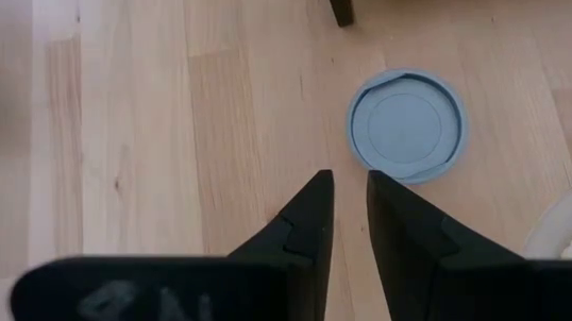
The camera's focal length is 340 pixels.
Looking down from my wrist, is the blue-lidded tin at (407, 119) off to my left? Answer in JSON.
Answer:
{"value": false}
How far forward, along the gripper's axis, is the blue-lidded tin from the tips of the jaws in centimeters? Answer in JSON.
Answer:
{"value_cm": 8.1}
